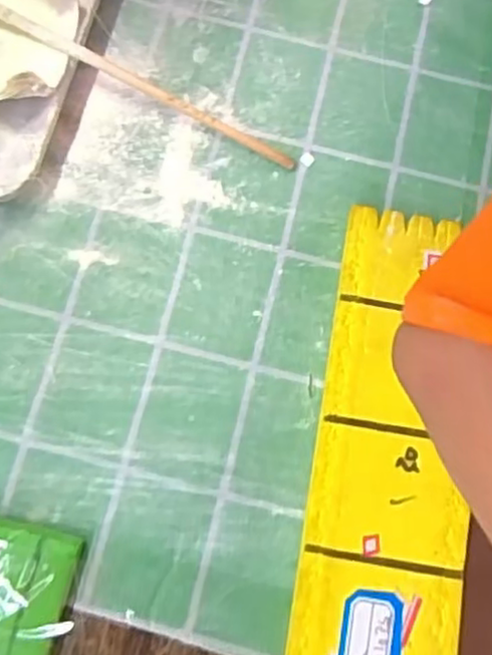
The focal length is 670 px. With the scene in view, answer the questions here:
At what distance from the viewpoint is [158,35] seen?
285mm

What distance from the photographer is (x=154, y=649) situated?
26.8cm

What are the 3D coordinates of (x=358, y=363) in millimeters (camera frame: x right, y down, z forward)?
(43, 12, 260)

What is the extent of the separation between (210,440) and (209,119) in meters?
0.13

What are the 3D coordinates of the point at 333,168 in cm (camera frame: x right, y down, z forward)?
(3.8, -6.9, 28.0)

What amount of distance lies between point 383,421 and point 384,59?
0.16 m

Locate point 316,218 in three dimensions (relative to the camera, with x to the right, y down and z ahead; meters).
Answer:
(0.030, -0.047, 0.278)

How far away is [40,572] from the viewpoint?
0.26m

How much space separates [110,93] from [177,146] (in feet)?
0.13

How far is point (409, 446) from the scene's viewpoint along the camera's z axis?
0.26m

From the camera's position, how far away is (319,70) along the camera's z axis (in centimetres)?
28.3

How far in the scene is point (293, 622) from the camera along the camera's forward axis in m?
0.26

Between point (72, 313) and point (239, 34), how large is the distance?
0.461 feet

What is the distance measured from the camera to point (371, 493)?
25.8cm

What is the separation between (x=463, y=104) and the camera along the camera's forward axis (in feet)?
0.92

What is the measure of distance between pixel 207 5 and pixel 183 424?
18.2cm

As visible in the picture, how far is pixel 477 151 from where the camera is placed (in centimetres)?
28.1

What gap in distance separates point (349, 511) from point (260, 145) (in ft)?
0.47
